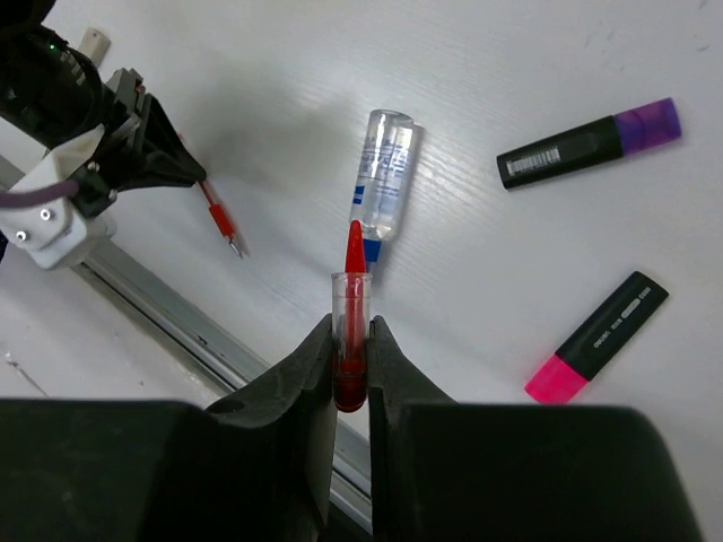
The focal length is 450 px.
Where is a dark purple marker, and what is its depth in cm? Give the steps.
Position in the image: (624, 134)
Edges: (582, 125), (594, 164)
Apparent size = sqrt((594 - 582)^2 + (164 - 125)^2) = 41 px
True size ≈ 2.5 cm
Distance from the camera = focal length * true size / apparent size = 450 * 2.5 / 41 = 27.4 cm
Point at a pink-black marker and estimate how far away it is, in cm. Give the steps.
Position in the image: (585, 352)
Edges: (580, 326), (612, 356)
Apparent size = sqrt((612 - 580)^2 + (356 - 326)^2) = 44 px
True size ≈ 2.6 cm
Distance from the camera = focal length * true size / apparent size = 450 * 2.6 / 44 = 26.6 cm
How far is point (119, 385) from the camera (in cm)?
44.1
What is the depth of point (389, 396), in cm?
8.0
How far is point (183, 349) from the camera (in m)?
0.423
